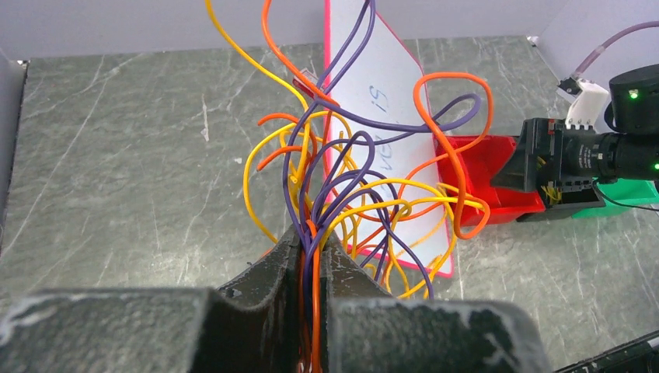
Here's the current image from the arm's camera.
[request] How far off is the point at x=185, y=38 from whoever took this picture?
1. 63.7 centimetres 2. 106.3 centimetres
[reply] 1
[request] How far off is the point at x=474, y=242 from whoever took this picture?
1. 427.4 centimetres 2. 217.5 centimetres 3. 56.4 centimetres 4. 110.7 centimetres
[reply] 3
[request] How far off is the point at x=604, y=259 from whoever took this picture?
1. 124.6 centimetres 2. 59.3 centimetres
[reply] 2
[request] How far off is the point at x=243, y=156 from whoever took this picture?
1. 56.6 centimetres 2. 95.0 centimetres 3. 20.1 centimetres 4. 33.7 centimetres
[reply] 1
